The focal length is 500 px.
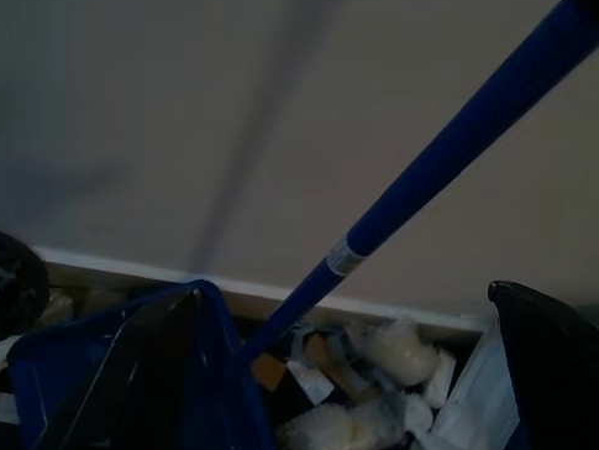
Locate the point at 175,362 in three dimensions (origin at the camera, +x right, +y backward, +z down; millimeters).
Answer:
(-23, -94, 26)

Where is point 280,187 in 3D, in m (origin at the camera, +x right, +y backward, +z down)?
(-0.016, -0.424, -0.032)

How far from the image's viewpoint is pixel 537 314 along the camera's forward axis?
0.09 meters

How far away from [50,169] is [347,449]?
42.8 cm

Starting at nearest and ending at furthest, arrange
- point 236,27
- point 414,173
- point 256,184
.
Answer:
point 414,173, point 236,27, point 256,184

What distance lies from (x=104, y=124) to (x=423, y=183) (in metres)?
0.28

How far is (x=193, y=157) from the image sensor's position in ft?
1.31

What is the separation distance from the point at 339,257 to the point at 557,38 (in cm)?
14.3

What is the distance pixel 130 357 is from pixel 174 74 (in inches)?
11.31

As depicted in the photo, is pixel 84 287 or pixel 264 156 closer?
pixel 264 156

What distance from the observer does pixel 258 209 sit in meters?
0.46

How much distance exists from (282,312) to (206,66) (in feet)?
0.55

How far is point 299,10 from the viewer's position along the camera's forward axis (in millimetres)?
287

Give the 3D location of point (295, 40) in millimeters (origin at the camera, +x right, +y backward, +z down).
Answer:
(-3, -304, -114)

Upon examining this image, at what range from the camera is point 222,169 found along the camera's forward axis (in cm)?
41.0

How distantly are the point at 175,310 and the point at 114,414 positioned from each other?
28mm

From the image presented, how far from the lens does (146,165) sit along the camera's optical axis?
40.8 cm

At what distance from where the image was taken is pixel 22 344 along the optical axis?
53.2 cm

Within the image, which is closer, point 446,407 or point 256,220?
point 256,220

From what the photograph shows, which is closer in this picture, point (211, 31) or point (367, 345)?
point (211, 31)

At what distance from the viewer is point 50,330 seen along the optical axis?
541 millimetres

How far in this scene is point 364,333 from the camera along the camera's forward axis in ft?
2.04

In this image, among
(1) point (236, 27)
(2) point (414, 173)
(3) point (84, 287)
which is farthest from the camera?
(3) point (84, 287)
